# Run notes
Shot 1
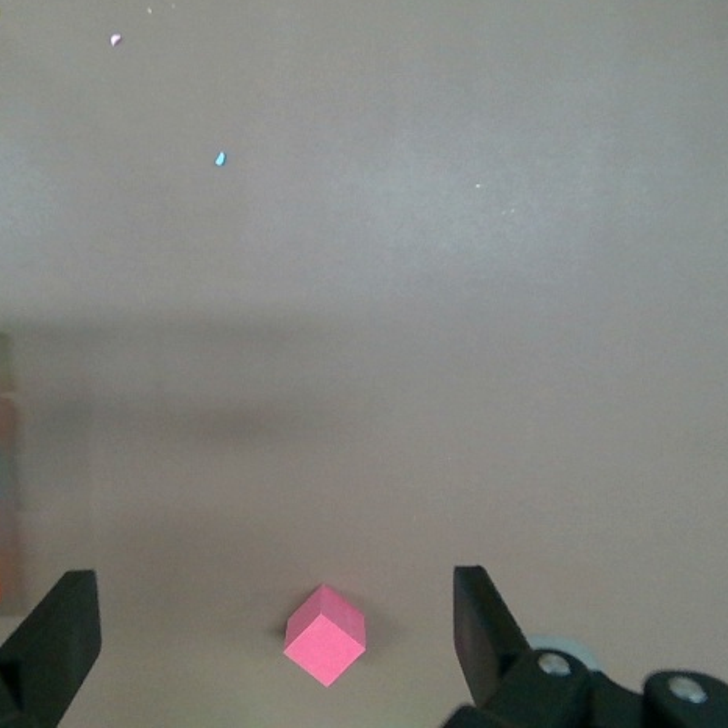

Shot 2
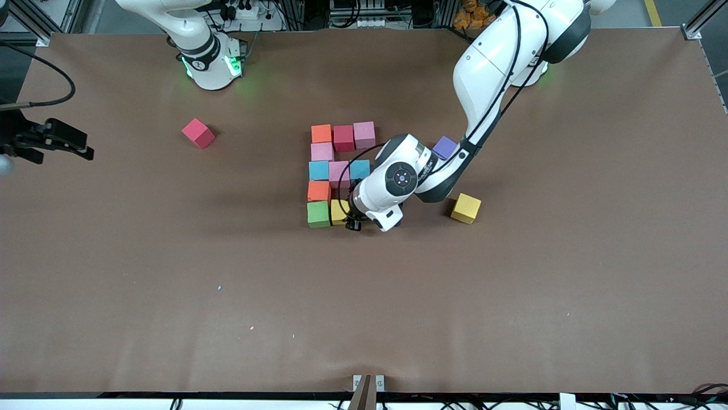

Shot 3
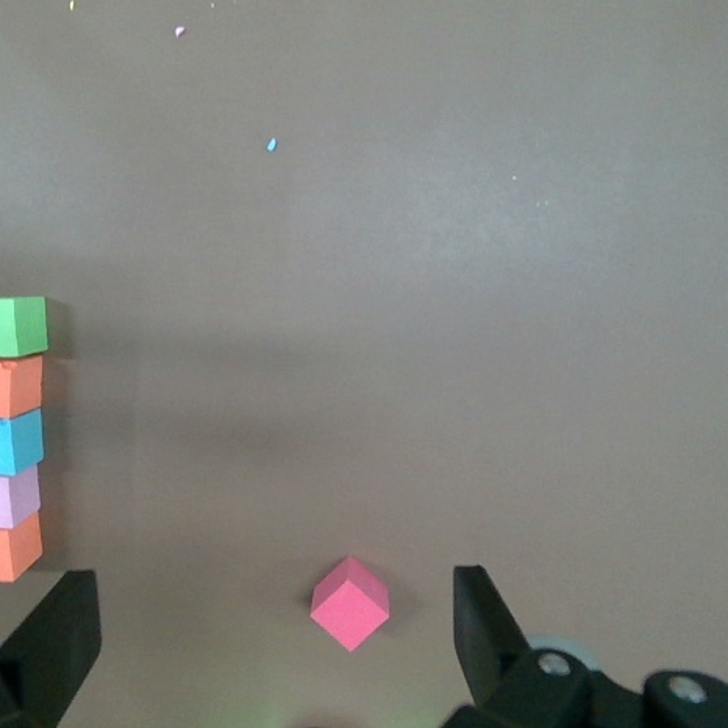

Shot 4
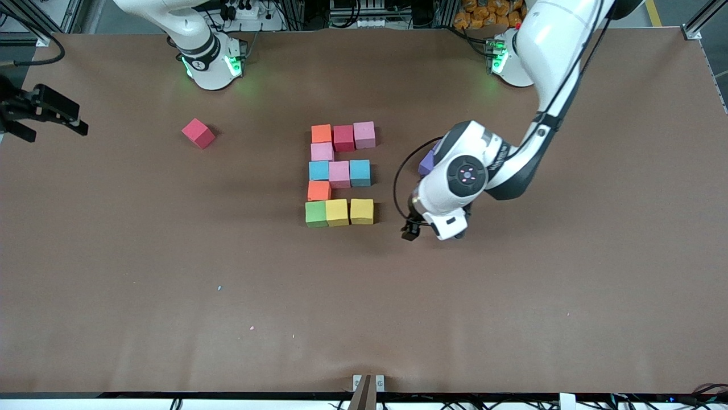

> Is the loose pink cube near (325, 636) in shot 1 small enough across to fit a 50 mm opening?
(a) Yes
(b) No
b
